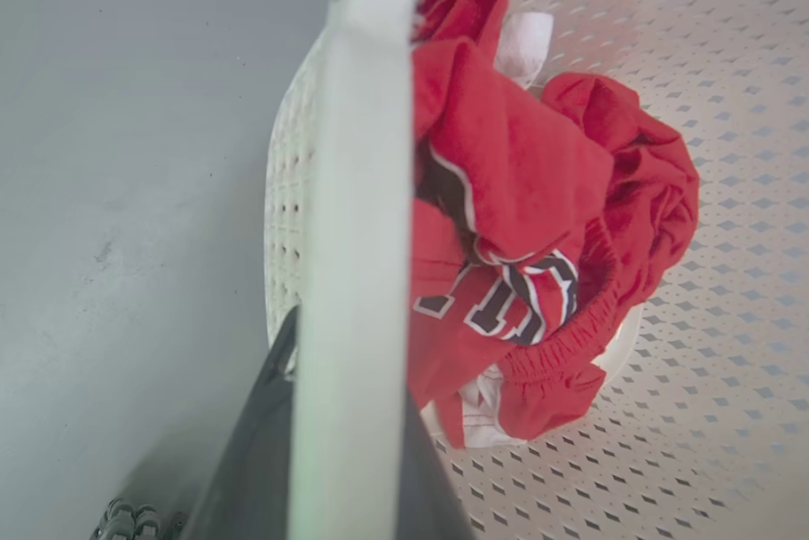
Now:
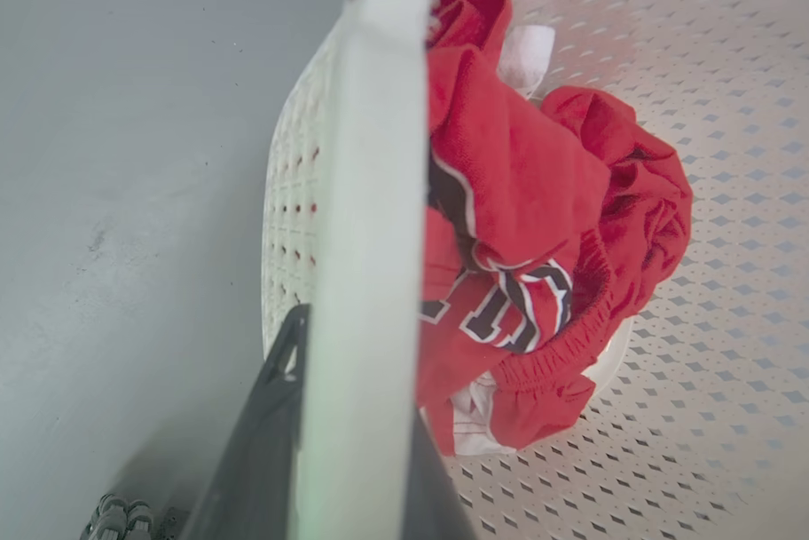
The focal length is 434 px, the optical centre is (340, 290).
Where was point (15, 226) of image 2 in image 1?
[23, 237]
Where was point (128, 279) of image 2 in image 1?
[133, 288]
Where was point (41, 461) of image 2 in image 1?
[49, 468]
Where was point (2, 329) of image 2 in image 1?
[10, 339]
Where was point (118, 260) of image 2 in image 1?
[124, 269]
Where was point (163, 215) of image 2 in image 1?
[168, 224]
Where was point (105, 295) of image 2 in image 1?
[111, 304]
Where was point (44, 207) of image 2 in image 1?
[51, 218]
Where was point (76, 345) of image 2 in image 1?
[83, 353]
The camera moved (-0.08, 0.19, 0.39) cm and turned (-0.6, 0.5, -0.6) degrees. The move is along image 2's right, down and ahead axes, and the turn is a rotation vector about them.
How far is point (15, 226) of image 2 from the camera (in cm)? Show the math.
Same point in image 1: (23, 237)
Lens distortion: small
With the camera's turn undone = (23, 237) rotated by (0.6, -0.5, 0.6) degrees = (17, 229)
Parallax in y = 229 - 226 = 3 px, too small to triangulate
Depth ≈ 34.1 cm
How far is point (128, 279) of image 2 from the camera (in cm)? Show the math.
Same point in image 1: (133, 288)
Lens distortion: small
With the camera's turn undone = (133, 288) rotated by (0.6, -0.5, 0.6) degrees = (128, 281)
Parallax in y = 281 - 279 = 2 px, too small to triangulate
Depth ≈ 36.0 cm
